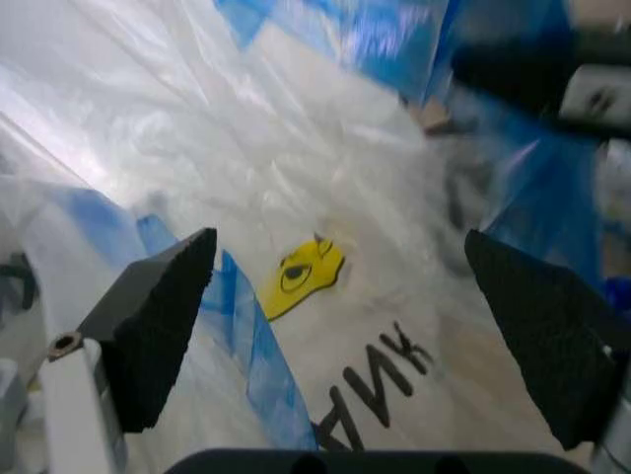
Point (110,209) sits 0.222 metres from the camera.
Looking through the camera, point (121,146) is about 0.225 metres away.
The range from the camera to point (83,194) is 0.216 metres.
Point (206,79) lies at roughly 0.290 metres from the camera.
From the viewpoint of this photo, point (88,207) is 0.219 metres away.
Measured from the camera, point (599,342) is 0.068 metres away.
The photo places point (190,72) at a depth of 0.281 metres.
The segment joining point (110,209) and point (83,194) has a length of 0.018 metres.
